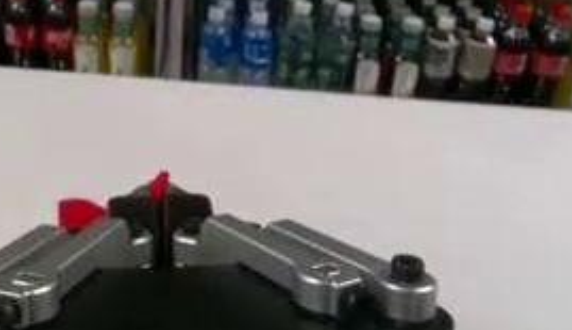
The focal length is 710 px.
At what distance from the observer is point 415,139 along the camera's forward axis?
506 millimetres

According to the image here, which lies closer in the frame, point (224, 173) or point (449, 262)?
point (449, 262)

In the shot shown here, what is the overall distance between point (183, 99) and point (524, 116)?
25.4 centimetres

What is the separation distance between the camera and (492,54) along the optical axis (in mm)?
1407

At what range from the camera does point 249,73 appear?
1396 mm

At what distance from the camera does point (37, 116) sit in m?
0.469

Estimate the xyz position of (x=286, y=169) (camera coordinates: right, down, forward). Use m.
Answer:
(-0.002, 0.002, 0.451)

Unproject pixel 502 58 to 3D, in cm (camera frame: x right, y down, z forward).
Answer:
(41.1, -20.8, 142.2)

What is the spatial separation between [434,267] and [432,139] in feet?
0.467

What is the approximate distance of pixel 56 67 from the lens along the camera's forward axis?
1354 mm

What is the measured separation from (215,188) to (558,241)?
192 millimetres

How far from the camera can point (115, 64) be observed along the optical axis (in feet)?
4.447

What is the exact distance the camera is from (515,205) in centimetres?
44.8

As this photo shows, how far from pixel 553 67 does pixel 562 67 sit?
17 millimetres

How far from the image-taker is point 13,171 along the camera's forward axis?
1.345 ft

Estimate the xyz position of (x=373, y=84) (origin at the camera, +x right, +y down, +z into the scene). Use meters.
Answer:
(0.166, -0.162, 1.423)

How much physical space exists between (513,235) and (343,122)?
0.142m

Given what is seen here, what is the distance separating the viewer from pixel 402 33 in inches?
54.45

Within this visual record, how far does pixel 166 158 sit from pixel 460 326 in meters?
0.197
